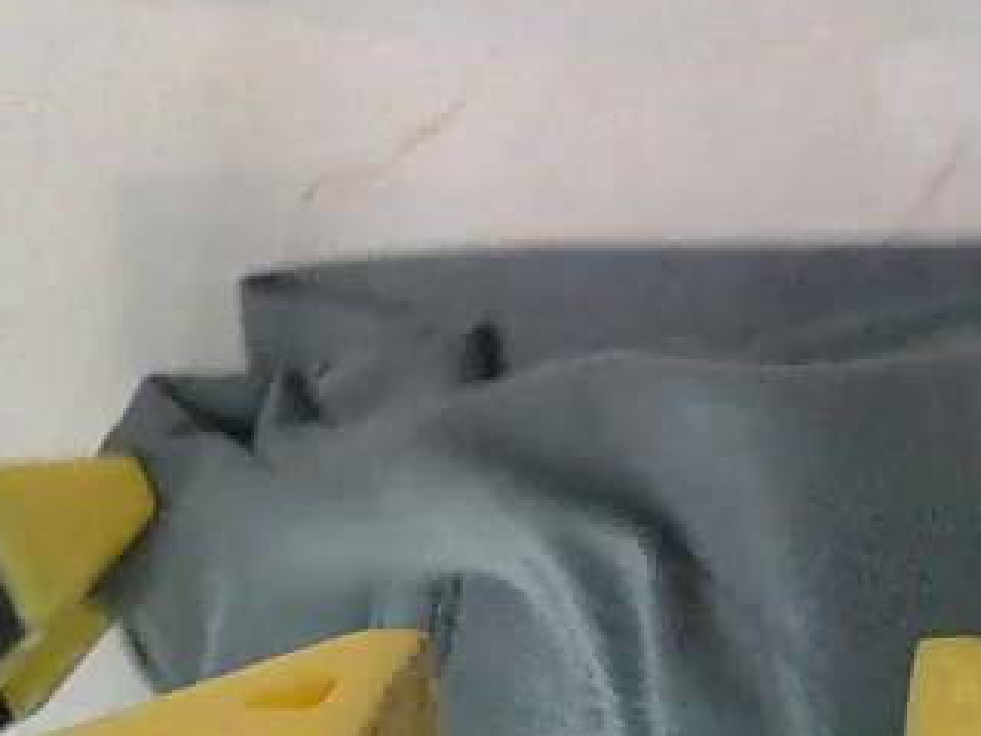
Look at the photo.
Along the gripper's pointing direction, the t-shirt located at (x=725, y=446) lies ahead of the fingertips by 0.05 metres.
